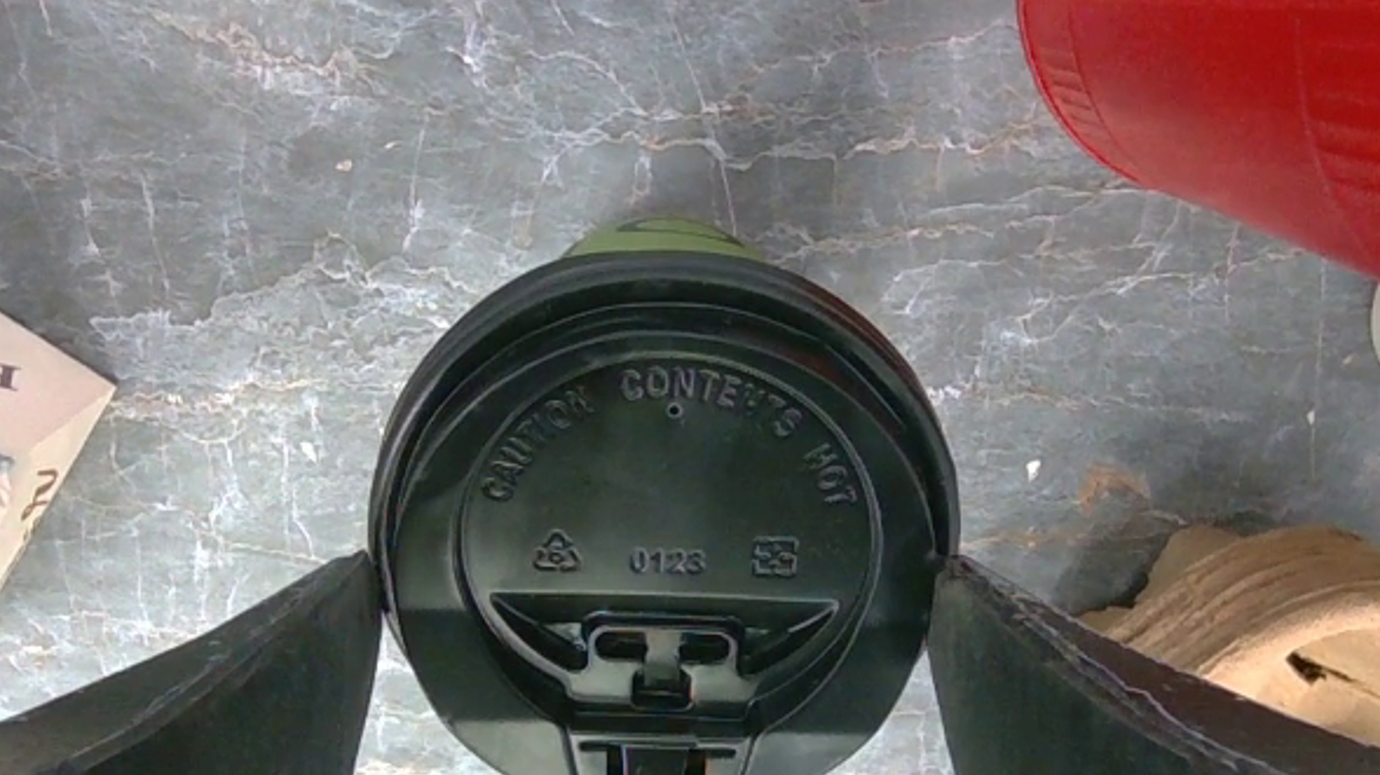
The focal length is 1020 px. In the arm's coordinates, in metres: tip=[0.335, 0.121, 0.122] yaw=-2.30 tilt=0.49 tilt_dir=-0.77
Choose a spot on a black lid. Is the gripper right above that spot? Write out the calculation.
Black lid: at (661, 511)
Spot straight below the gripper: (649, 576)
Error right in the picture ≈ 0.002 m
Error up in the picture ≈ 0.013 m
Picture right, in the arm's axes = (cos(yaw), sin(yaw)) = (cos(-2.30), sin(-2.30)) = (-0.666, -0.746)
Picture up, in the arm's axes = (-sin(yaw), cos(yaw)) = (0.746, -0.666)
Move = error right × picture right + error up × picture up = 0.002 × (-0.666, -0.746) + 0.013 × (0.746, -0.666) = (0.008, -0.010) m
Target = tip + move = (0.335, 0.121) + (0.008, -0.010) = (0.343, 0.111) m
Length of the move = √(0.008² + (-0.010)²) = 0.013 m
Lined up (within 0.02 m)? 0.013 < 0.02, so yes
